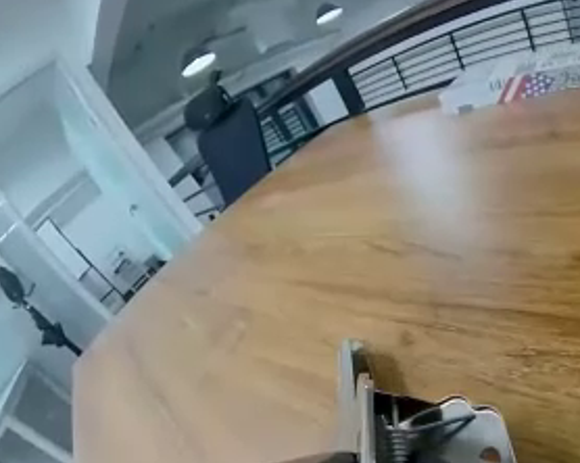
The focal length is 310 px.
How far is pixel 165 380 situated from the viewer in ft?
1.07

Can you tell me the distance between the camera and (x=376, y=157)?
519 mm

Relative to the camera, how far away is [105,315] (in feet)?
8.64

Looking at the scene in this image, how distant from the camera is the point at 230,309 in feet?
1.19

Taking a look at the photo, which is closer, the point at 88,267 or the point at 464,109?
the point at 464,109

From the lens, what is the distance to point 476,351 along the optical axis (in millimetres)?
136

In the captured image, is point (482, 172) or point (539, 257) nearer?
point (539, 257)

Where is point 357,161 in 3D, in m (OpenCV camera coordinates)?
(0.116, -0.127, 0.562)

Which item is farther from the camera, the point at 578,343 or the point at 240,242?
the point at 240,242

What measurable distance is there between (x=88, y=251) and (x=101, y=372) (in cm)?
552.3

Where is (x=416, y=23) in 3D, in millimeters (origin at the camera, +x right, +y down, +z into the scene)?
(315, -606, 807)

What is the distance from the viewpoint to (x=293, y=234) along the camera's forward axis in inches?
17.24

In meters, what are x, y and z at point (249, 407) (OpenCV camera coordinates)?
(-0.035, 0.124, 0.210)

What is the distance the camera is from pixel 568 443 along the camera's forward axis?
0.237ft

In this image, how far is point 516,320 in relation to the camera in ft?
0.44

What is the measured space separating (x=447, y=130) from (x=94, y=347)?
82.0 cm

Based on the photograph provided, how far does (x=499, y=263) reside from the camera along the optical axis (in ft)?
0.57

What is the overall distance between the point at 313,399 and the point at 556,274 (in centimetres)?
16.9

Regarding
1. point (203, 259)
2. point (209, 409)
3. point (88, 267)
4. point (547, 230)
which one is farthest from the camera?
point (88, 267)

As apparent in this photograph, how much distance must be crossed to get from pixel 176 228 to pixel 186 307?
8.947 ft

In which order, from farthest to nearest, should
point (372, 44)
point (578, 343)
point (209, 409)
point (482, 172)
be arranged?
point (372, 44)
point (482, 172)
point (209, 409)
point (578, 343)

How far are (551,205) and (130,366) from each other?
53.8 cm

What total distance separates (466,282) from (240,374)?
0.630ft
